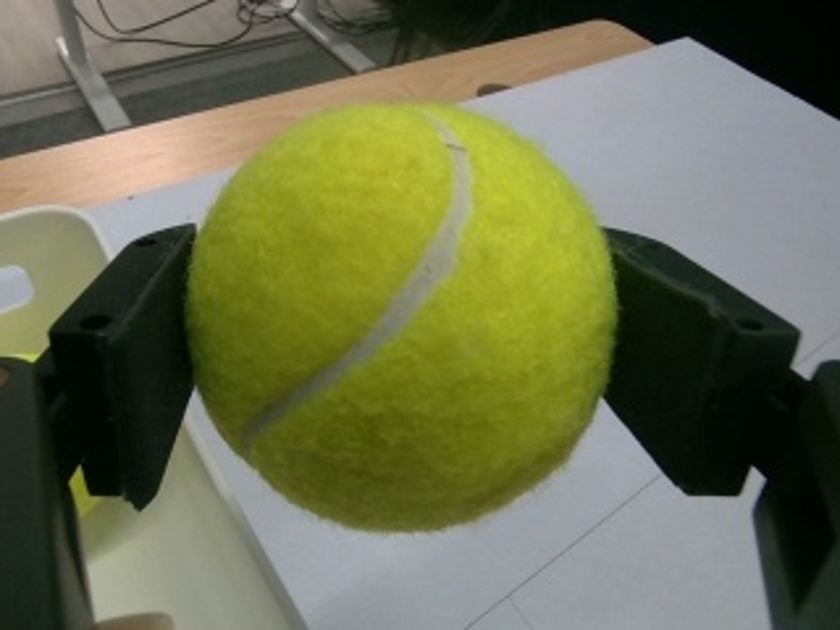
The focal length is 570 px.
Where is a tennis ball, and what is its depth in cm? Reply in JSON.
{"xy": [402, 303], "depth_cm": 7.3}
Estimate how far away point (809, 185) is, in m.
0.45
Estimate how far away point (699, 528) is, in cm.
25.7
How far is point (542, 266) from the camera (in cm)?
7.7
